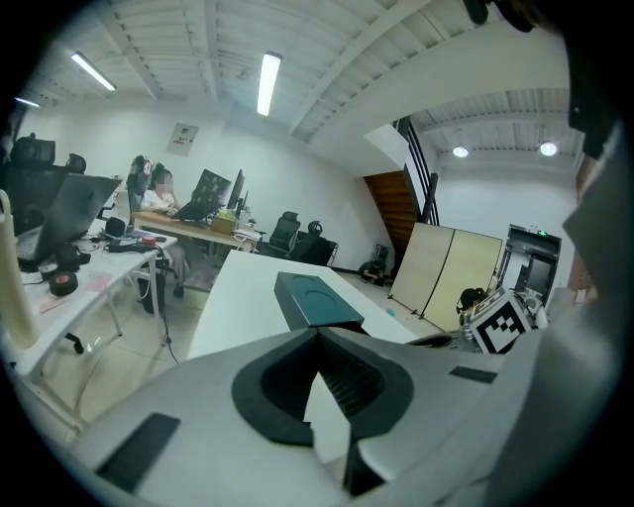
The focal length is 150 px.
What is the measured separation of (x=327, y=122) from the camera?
2416 millimetres

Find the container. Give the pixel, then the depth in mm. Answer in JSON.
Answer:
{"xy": [314, 301], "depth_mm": 370}

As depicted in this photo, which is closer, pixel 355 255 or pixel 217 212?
pixel 217 212

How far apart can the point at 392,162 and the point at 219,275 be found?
335.9 centimetres

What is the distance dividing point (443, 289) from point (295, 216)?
3.50 meters

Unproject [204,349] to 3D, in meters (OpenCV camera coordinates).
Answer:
(-0.195, 0.166, 0.192)

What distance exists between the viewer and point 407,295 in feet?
10.78

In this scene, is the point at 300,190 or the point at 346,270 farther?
the point at 346,270

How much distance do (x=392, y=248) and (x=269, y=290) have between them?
6.14m

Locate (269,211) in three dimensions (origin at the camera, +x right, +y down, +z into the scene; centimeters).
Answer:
(-113.9, -95.8, 335.3)

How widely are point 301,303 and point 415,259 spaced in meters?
3.80

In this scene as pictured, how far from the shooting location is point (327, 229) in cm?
419.0

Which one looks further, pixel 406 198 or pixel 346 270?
pixel 346 270

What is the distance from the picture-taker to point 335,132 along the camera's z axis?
2.37 m

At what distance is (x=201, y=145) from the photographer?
219.3 cm

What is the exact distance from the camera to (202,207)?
3.453ft

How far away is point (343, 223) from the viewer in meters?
4.38

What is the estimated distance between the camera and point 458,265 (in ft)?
7.87
